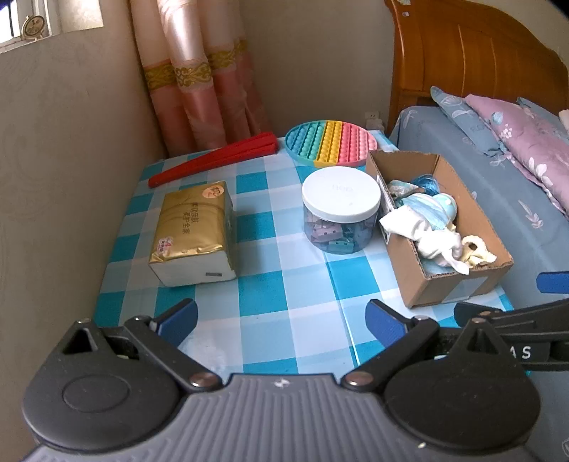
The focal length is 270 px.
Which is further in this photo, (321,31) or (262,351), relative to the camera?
(321,31)

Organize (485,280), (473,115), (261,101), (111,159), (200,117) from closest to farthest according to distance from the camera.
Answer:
(485,280)
(111,159)
(200,117)
(473,115)
(261,101)

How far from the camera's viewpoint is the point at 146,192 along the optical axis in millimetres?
464

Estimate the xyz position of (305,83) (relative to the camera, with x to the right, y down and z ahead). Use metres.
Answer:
(0.104, -0.676, 1.023)

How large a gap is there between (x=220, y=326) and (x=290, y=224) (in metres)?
0.17

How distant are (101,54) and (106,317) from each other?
1.489ft

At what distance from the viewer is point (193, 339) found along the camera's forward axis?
26.2cm

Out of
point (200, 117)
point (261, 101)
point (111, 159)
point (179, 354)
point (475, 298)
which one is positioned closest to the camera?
point (179, 354)

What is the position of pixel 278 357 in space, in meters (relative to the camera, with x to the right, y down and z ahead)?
(-0.003, 0.119, 0.245)

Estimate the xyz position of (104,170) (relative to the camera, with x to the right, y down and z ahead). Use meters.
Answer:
(-0.299, -0.112, 0.363)

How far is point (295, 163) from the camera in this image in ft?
1.56

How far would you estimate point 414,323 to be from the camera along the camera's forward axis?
0.09 meters

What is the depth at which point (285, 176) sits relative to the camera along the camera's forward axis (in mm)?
450

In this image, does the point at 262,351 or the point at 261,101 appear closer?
the point at 262,351

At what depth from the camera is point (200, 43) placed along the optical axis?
1.403 ft

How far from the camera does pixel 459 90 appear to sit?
0.88 m

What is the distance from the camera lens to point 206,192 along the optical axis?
13.31 inches

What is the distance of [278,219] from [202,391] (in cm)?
33.1

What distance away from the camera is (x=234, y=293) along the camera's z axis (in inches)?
11.85

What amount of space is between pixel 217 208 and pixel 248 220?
0.07 meters

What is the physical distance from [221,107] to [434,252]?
0.60 meters

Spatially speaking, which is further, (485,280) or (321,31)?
(321,31)

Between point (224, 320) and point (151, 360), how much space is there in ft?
0.72
